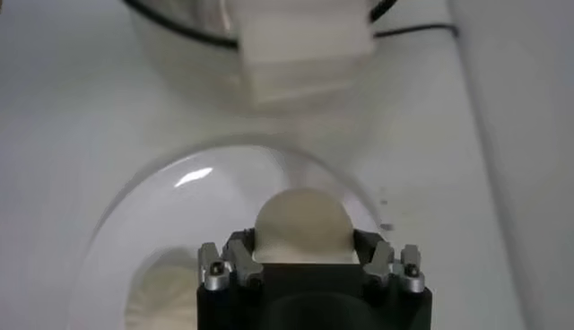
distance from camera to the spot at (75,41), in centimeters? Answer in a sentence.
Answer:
The z-distance from the camera to the spot at (75,41) is 35.8 cm.
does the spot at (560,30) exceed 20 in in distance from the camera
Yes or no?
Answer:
no
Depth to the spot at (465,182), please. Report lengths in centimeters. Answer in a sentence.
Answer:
From where the picture was taken, the spot at (465,182) is about 37.5 cm away.
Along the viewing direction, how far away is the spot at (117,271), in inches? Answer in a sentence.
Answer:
The range from the camera to the spot at (117,271) is 11.5 in.
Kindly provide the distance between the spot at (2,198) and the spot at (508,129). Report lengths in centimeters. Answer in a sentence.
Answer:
The spot at (2,198) and the spot at (508,129) sit about 57.9 cm from each other.
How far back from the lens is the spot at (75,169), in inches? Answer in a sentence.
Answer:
The spot at (75,169) appears at a camera distance of 12.6 in.
